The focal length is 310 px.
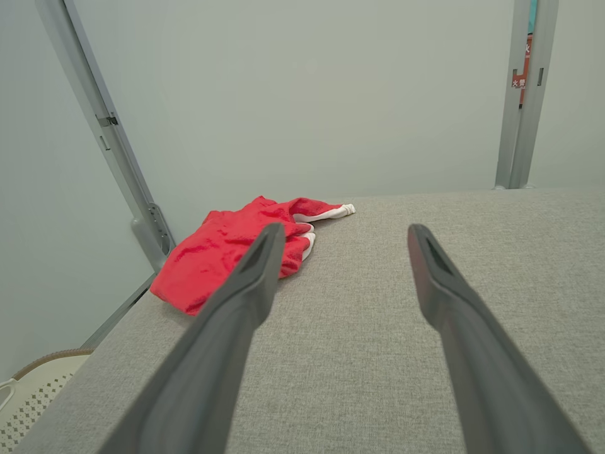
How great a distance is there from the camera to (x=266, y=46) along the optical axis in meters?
0.686

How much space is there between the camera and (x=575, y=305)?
226mm

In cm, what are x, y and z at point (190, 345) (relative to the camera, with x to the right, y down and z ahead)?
(-2.3, 2.5, 6.7)

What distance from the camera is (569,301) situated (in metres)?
0.231

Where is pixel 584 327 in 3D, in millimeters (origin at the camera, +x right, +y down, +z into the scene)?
(214, 77, 210)

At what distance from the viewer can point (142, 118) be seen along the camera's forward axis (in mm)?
851

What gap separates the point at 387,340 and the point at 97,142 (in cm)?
81.3

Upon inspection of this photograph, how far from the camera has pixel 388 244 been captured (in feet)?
1.145

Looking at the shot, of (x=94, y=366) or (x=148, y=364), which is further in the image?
(x=94, y=366)

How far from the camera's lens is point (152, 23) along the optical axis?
71.7 centimetres

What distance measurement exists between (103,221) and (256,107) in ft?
1.513

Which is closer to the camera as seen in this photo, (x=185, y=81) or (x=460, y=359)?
(x=460, y=359)

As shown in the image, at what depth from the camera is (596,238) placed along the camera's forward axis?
28.7 centimetres

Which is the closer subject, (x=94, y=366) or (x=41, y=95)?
(x=94, y=366)

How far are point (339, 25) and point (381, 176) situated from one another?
35.1 centimetres

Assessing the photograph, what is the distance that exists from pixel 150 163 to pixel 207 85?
0.302m

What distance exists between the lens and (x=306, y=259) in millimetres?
361
